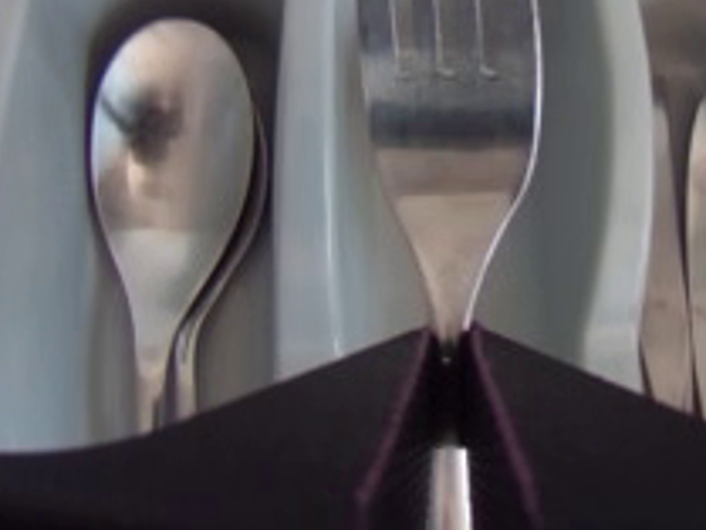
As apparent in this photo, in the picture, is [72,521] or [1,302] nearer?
[72,521]

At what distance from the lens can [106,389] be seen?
177mm

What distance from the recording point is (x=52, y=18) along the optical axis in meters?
0.154

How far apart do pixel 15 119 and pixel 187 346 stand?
0.213 feet

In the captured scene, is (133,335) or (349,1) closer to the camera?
(349,1)

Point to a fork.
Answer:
(440, 18)

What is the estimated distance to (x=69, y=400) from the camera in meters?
0.172

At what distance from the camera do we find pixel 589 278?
155 millimetres

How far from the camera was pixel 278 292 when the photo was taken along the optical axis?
14.7cm

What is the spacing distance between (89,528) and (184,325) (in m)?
0.135

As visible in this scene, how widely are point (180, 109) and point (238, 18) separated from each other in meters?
0.025

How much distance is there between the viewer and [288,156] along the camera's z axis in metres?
0.145

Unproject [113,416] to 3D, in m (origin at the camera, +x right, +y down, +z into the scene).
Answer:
(-0.057, 0.037, 0.175)

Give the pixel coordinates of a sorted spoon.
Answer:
(177, 133)

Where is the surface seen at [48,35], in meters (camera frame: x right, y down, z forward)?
(-0.068, -0.047, 0.154)

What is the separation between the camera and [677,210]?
19.2 centimetres

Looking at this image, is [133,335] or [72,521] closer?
[72,521]

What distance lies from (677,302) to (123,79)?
0.488 feet

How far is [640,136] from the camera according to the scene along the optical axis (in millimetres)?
146
